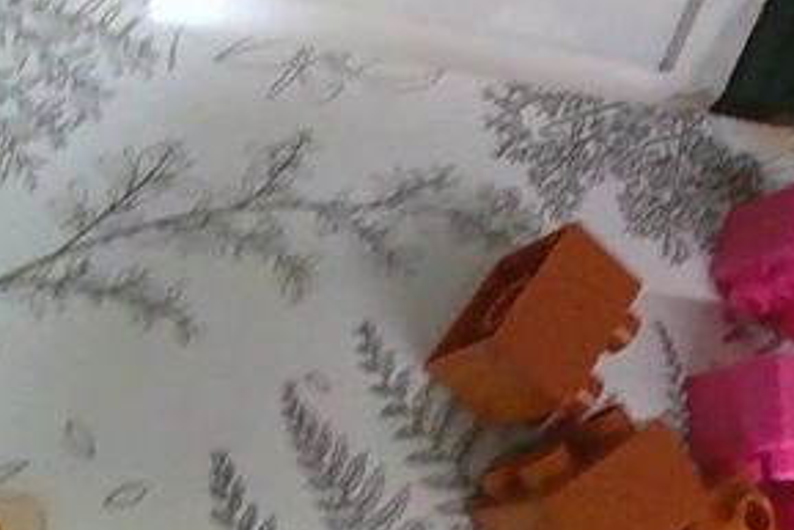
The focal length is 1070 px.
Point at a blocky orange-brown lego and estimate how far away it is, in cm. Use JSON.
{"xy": [550, 311], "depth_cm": 19.7}
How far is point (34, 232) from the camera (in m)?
0.187
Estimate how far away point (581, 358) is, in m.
0.197
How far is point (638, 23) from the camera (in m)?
0.221
